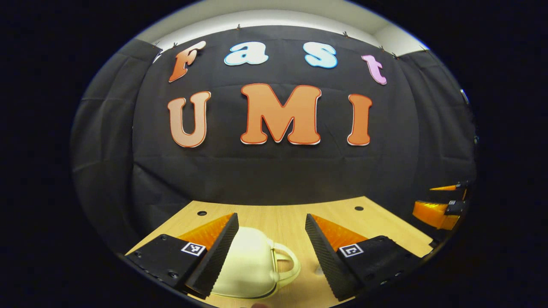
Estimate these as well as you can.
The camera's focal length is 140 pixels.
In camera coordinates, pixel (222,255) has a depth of 74 mm.
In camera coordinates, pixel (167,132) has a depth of 581 mm.
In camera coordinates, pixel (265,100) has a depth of 547 mm.
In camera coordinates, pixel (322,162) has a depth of 642 mm.
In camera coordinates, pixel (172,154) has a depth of 615 mm.
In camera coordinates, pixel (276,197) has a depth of 700 mm.
